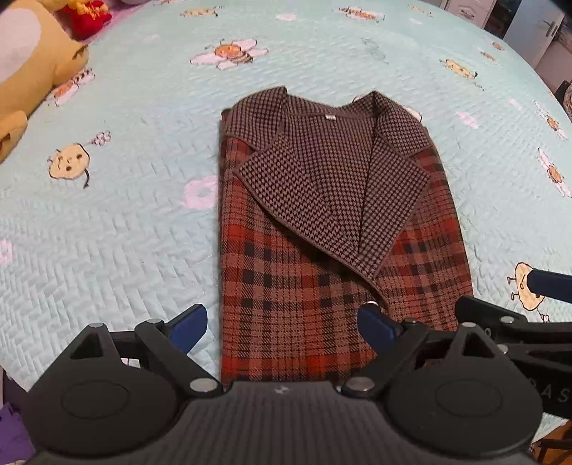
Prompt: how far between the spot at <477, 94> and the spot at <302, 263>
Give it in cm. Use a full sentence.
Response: The distance from the spot at <477, 94> to the spot at <302, 263> is 60 cm.

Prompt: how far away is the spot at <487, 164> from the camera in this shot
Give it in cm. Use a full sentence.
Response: The distance from the camera to the spot at <487, 164> is 34 cm.

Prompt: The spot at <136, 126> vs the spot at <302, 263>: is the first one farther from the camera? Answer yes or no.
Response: Yes

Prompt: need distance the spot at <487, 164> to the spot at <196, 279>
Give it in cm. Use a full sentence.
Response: Measured in 3D, the distance from the spot at <487, 164> to the spot at <196, 279> is 48 cm.

